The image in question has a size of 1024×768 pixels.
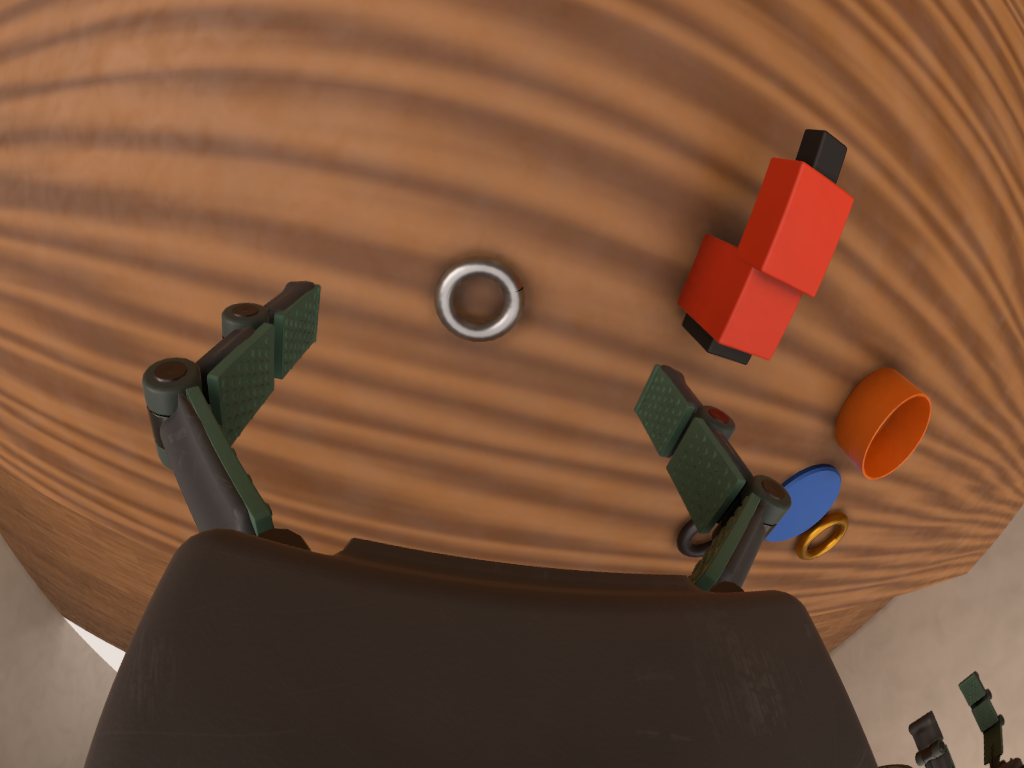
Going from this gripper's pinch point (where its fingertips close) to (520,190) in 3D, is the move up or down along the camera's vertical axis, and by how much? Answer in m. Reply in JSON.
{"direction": "up", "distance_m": 0.106}

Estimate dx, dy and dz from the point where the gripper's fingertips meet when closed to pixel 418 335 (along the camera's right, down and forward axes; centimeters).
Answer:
(-5.6, -2.1, 12.6)

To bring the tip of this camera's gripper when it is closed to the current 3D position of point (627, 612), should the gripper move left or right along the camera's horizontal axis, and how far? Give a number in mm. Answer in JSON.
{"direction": "right", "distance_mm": 23}

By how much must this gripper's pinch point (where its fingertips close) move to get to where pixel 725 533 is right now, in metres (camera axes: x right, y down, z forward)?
(0.065, 0.052, -0.071)

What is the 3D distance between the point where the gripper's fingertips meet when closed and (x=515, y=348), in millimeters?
137

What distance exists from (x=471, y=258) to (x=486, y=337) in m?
0.05

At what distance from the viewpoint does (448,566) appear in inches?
2.05

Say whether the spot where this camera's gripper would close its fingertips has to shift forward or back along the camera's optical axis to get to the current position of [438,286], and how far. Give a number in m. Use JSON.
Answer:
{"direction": "forward", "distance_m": 0.098}

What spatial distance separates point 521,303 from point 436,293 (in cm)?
5.5

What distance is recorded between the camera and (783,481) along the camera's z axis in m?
0.40

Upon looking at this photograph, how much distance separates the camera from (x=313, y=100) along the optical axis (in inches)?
8.21

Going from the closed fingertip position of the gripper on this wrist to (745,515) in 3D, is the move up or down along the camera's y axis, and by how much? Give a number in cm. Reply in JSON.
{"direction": "down", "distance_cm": 4.8}

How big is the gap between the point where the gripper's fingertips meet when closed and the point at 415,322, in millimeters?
137

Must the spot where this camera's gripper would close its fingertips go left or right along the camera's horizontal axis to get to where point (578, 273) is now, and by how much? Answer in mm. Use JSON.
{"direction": "right", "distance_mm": 54}

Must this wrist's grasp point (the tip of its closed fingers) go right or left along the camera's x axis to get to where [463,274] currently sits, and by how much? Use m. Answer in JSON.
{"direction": "left", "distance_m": 0.021}

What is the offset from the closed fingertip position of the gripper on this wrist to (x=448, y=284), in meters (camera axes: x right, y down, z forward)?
(-0.031, -0.049, 0.095)

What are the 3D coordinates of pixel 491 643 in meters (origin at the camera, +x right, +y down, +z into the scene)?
(-0.002, 0.026, 0.039)

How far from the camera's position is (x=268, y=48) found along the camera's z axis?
185 millimetres

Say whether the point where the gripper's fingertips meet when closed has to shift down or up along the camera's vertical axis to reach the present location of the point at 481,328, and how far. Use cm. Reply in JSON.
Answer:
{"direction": "up", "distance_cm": 2.3}

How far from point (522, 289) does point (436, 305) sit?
57 mm
